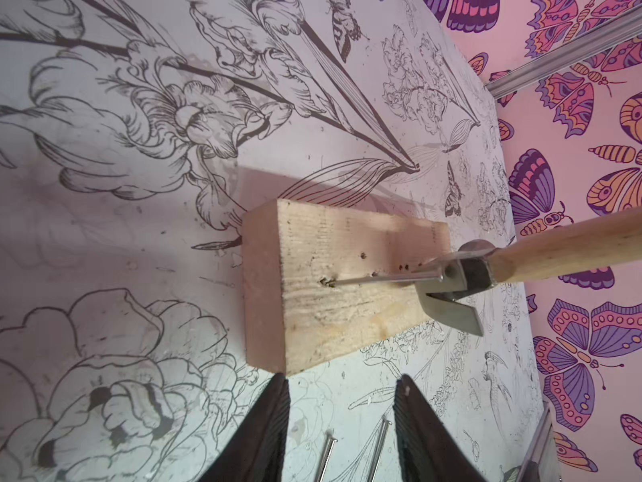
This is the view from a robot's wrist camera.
> Say whether the wooden block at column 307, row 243 is less than 4 cm from the pincer tips. Return a boolean.
False
> Say whether the wooden handle is less than 30 cm from the pincer tips. Return a boolean.
True
